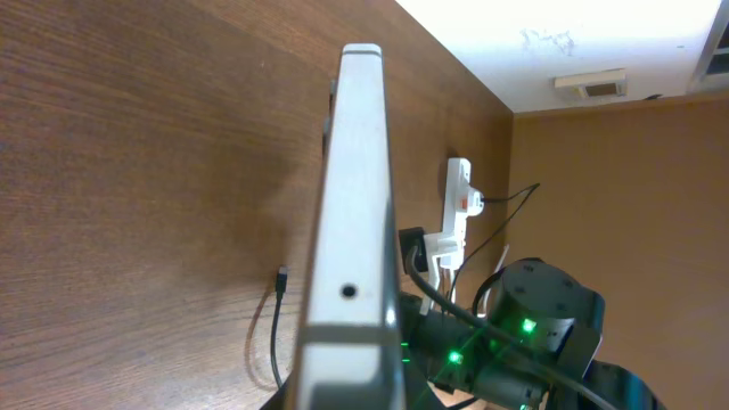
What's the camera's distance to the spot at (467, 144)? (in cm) around 76.4 cm
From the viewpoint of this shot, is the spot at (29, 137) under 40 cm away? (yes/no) yes
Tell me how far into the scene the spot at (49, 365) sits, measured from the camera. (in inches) around 9.2 in
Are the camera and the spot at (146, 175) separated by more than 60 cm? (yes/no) no
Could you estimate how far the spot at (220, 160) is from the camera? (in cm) around 32.0 cm
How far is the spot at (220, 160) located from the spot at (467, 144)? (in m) around 0.564 m
